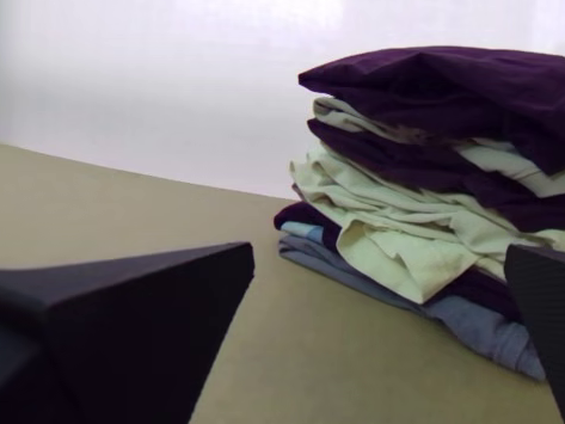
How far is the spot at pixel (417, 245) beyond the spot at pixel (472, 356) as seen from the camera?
4.8 cm
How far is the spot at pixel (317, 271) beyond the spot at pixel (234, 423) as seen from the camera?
17.4 cm
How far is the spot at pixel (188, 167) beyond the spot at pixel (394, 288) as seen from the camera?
32.6 cm
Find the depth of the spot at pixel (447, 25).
50.3 cm
